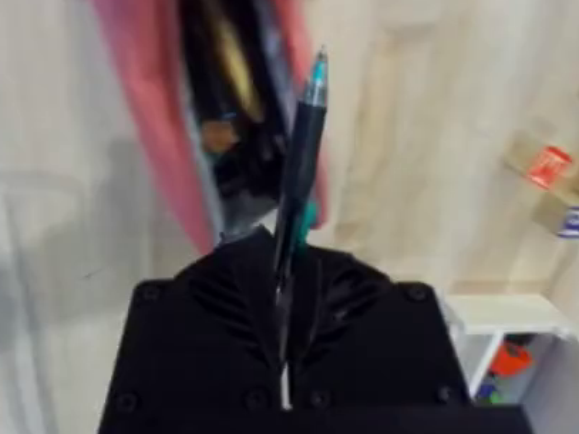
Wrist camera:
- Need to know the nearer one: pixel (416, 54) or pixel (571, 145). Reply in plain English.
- Weighing pixel (416, 54) against pixel (571, 145) for camera distance, the nearer is pixel (416, 54).
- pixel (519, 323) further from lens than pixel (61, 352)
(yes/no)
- yes
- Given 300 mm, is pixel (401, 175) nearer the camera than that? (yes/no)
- no
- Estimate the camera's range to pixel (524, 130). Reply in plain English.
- From where the picture was taken, pixel (524, 130) is about 402 mm away.
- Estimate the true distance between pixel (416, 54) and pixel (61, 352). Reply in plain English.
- From pixel (416, 54) to pixel (61, 352) it is 337 mm.
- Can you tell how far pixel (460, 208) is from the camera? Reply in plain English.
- Seen from the camera, pixel (460, 208) lies at a depth of 424 mm.
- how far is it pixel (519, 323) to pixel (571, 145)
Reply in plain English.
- distance from pixel (519, 323) to pixel (571, 145) is roughly 156 mm
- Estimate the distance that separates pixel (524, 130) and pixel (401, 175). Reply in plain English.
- From pixel (524, 130) to pixel (401, 175) it is 102 mm.
